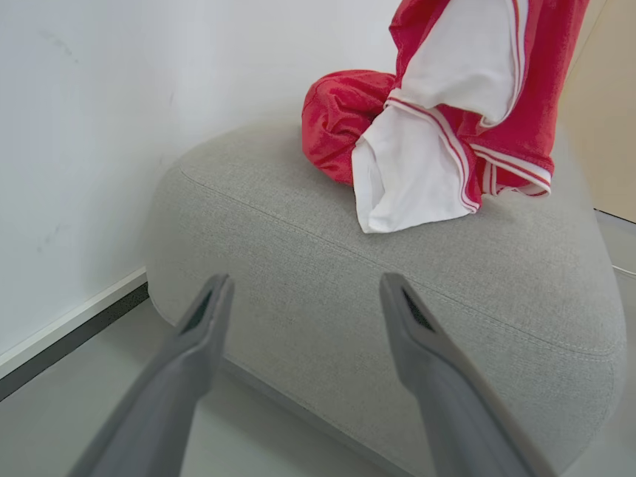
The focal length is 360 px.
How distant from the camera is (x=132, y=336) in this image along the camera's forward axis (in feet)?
1.919

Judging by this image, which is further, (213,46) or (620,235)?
(620,235)

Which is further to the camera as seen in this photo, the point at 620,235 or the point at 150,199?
the point at 620,235

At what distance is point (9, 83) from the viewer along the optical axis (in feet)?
1.124

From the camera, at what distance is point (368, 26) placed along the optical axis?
1066 mm

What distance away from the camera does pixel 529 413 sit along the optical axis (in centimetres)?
31.4

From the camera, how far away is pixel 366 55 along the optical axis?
1136 mm

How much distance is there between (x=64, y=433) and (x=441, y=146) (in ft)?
1.904

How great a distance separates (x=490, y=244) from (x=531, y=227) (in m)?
0.071

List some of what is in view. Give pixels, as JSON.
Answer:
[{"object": "seat", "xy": [419, 281]}]

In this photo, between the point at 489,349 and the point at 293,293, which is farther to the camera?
the point at 293,293

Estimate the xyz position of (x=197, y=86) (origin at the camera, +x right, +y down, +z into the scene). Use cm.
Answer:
(-19.6, -24.7, 58.4)

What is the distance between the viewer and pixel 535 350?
313 mm

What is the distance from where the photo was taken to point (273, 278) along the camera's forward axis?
375mm

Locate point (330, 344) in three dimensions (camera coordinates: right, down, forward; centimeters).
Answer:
(1.3, 11.0, 36.9)

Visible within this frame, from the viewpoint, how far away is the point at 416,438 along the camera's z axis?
37.0 cm

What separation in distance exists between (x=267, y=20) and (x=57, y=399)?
0.715m

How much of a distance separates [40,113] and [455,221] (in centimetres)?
46.6
